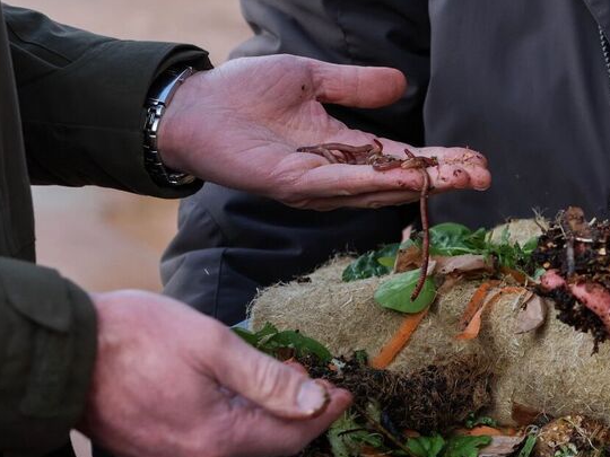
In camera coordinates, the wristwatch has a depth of 1.26 meters.
